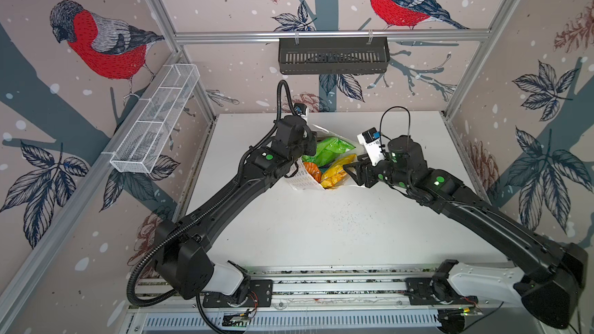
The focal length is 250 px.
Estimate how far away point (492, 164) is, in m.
0.955
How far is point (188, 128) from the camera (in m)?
1.081
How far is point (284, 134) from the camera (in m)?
0.574
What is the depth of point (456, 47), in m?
0.995
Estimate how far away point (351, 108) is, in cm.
124.0
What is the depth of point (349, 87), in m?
1.161
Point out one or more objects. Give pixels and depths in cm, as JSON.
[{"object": "black hanging basket", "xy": [295, 57], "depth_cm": 95.0}, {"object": "black corrugated cable conduit", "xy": [202, 217], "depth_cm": 43.4}, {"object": "aluminium frame crossbar", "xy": [368, 37], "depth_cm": 91.5}]
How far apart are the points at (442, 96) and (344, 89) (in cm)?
47.7
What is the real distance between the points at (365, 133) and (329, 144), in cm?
23.6
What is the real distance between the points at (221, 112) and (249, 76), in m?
0.269
